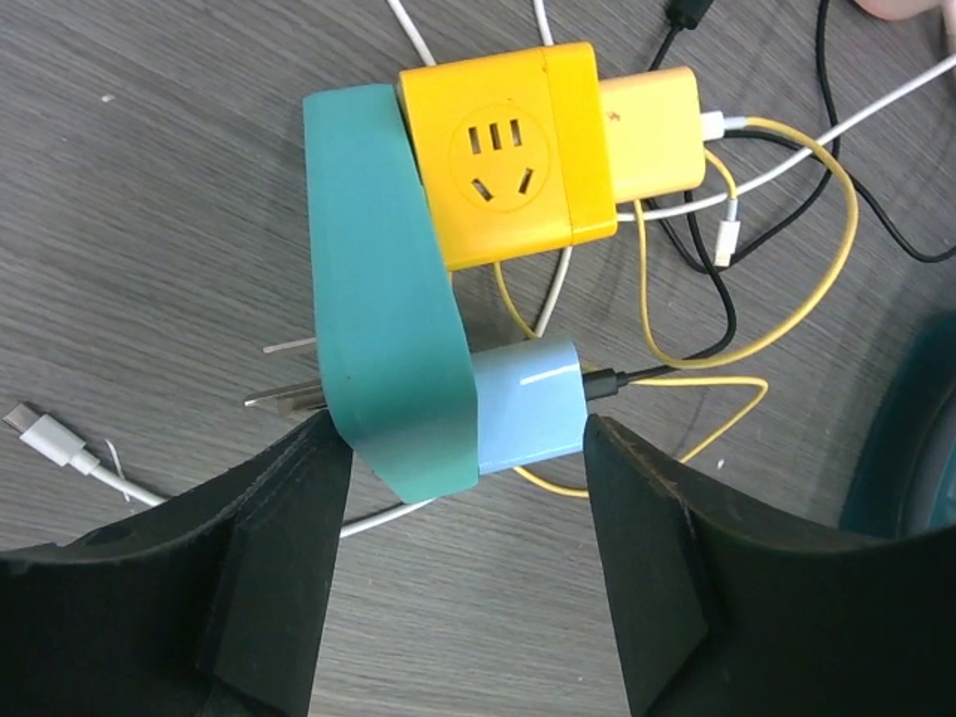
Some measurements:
From the tips of the fingers, how far is it to the yellow cube adapter @ (516, 133)? Report lengths in mm. -> 90 millimetres
For alignment with the teal socket block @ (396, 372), would you move the gripper left or right? -> Left
How far off is the teal socket block from whoever took this picture? Report lengths in mm. -> 120 millimetres
